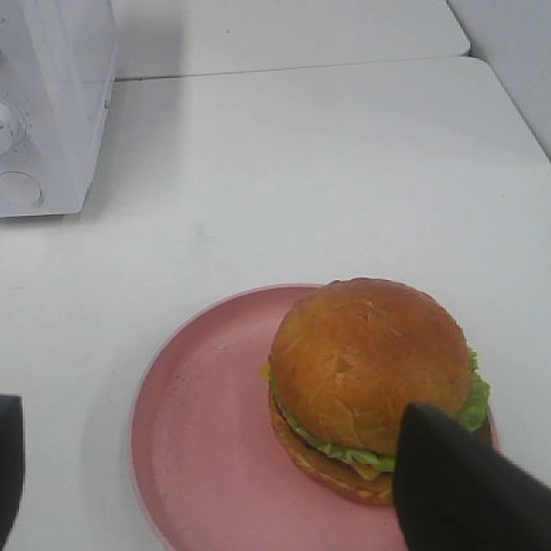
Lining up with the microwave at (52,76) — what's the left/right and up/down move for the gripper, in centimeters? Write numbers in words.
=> Left by eleven centimetres and up by five centimetres
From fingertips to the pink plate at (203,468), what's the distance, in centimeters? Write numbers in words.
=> Twenty-seven centimetres
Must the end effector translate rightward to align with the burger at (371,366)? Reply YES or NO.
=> YES
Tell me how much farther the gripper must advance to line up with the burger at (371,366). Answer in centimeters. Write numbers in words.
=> Seventeen centimetres
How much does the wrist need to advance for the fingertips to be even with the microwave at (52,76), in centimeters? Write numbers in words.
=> Thirty-nine centimetres
